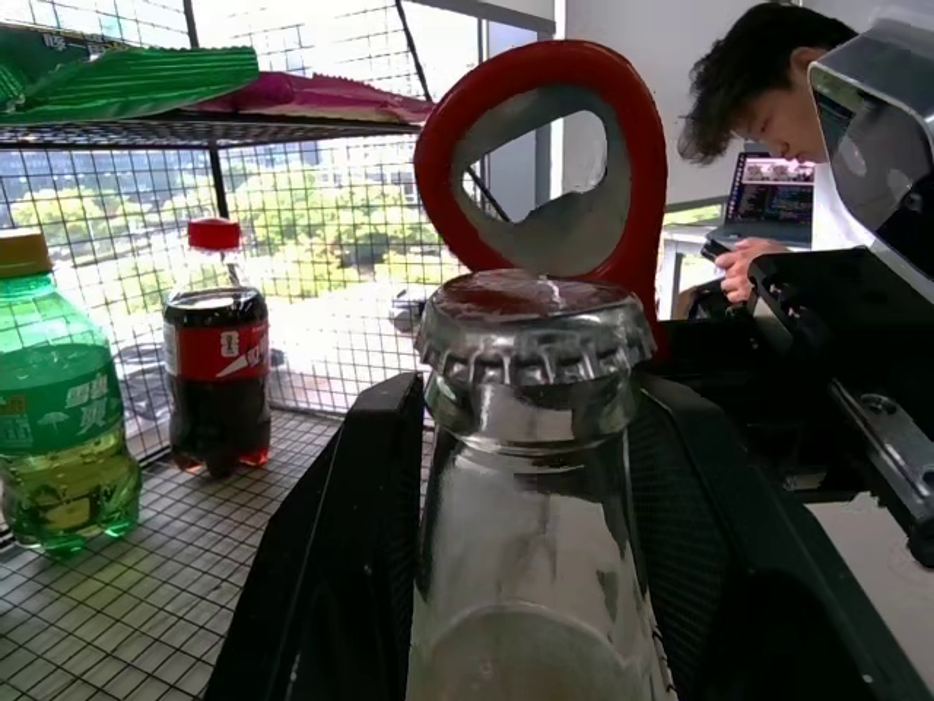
From the camera, how far is the dark cola bottle at (x=215, y=314) (millimeters)? Return JSON. Answer: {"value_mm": 336}
Estimate how far from the lens the red bottle opener at (x=556, y=76) is. Give it in millimeters. Return JSON. Answer: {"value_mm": 86}
How long is the dark cola bottle at (x=215, y=314) please (millimeters)? Return JSON. Answer: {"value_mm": 158}
